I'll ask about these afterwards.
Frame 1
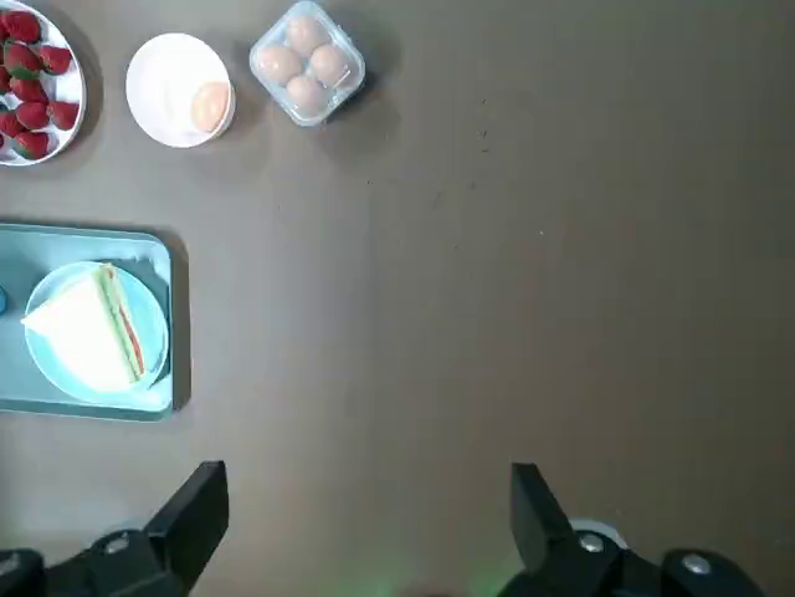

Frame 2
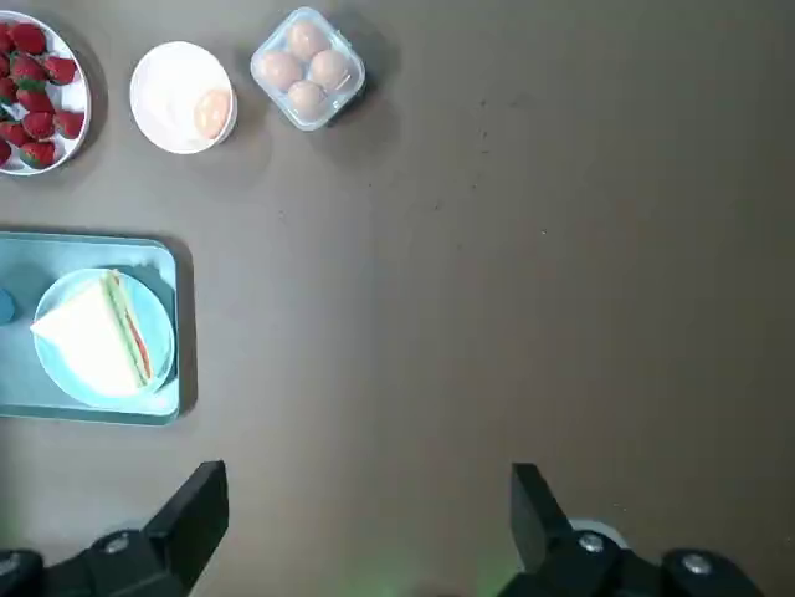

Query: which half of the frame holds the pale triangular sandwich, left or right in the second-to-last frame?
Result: Left.
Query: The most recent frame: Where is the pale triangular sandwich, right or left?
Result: Left.
